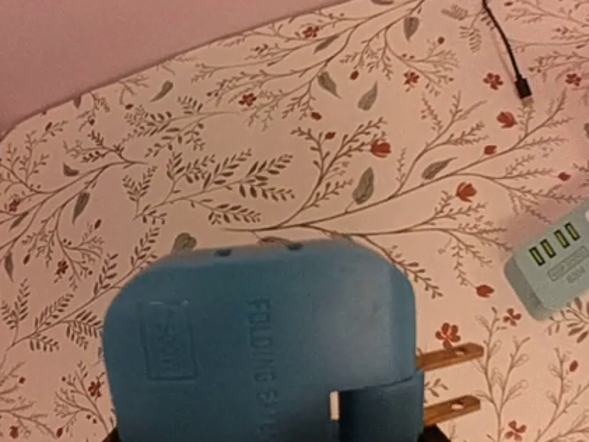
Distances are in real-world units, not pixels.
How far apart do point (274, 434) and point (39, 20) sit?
0.434 meters

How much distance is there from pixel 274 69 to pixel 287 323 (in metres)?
0.373

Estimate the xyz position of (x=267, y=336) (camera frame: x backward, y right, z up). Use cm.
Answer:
(-7.8, -0.4, -1.9)

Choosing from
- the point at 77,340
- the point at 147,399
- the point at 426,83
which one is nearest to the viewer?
the point at 147,399

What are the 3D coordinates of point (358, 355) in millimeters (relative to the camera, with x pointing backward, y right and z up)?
(-80, 11, -23)

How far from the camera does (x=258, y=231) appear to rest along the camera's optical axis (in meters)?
0.358

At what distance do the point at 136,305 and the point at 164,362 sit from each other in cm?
1.1

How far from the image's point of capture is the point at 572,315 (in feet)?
0.931

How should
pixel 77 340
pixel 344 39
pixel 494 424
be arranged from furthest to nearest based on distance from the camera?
pixel 344 39
pixel 77 340
pixel 494 424

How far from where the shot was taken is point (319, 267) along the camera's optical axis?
0.262ft

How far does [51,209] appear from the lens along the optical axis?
1.357ft

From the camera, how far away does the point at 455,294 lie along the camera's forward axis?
12.15 inches

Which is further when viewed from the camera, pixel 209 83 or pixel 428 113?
pixel 209 83

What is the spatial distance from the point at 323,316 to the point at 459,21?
40.2 cm

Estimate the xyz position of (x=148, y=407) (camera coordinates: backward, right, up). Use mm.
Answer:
(-76, -25, -32)

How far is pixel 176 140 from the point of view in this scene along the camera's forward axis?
16.11 inches

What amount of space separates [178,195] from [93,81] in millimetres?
187

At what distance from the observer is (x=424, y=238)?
0.329 m

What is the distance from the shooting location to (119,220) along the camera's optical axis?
15.35 inches

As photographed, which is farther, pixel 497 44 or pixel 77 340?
pixel 497 44

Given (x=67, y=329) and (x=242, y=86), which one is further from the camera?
(x=242, y=86)

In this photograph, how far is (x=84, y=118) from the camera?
0.450 meters

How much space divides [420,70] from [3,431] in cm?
47.8
